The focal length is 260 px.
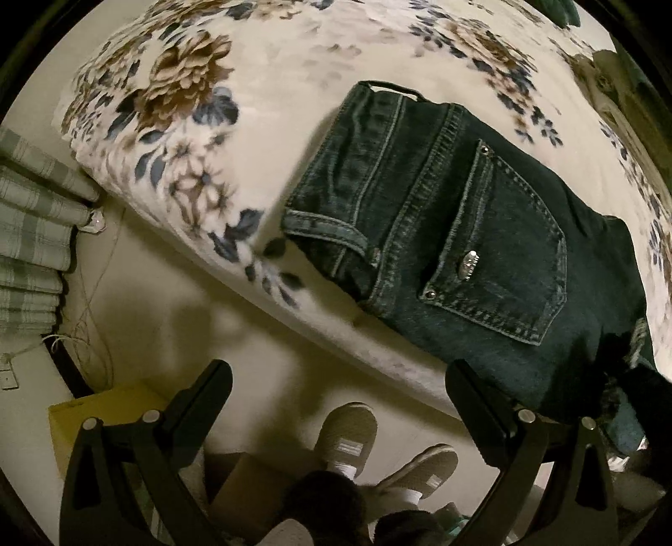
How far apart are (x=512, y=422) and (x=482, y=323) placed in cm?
8.5

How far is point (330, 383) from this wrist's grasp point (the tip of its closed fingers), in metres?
0.572

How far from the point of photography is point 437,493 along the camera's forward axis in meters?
0.617

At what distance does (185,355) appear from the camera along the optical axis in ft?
2.154

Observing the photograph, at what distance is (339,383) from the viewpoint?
0.654 meters

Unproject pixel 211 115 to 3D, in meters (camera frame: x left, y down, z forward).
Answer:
(0.113, -0.154, 0.178)

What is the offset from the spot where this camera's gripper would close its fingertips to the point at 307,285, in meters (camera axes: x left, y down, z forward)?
(0.019, -0.034, 0.045)

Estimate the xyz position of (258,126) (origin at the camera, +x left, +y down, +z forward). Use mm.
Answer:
(63, -129, 176)

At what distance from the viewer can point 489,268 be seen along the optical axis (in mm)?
132

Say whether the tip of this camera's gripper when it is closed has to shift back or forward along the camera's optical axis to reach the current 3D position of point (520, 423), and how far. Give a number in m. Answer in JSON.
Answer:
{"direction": "back", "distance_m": 0.074}

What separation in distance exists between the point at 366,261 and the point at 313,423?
2.160ft

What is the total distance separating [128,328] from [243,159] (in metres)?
0.845

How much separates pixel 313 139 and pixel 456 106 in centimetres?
11.0

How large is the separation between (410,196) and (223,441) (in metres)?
0.826

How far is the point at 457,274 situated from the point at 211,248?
0.179m

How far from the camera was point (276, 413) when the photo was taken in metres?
0.644

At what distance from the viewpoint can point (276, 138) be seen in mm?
174

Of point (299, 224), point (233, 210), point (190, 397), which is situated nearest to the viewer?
point (190, 397)

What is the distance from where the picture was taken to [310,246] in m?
0.129

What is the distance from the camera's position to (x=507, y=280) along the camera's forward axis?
0.133 meters

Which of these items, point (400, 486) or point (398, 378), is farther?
point (400, 486)

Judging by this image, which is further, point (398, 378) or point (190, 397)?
point (398, 378)

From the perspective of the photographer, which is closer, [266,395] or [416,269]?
[416,269]

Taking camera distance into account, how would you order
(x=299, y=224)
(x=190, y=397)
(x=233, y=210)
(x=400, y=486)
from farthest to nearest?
1. (x=400, y=486)
2. (x=233, y=210)
3. (x=299, y=224)
4. (x=190, y=397)

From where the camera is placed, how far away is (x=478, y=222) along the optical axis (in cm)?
12.9

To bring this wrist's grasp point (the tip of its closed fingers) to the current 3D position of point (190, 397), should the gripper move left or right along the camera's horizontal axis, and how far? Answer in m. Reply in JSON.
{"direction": "left", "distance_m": 0.051}

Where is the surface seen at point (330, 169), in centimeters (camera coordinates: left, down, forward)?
(0.3, -6.3, 13.2)
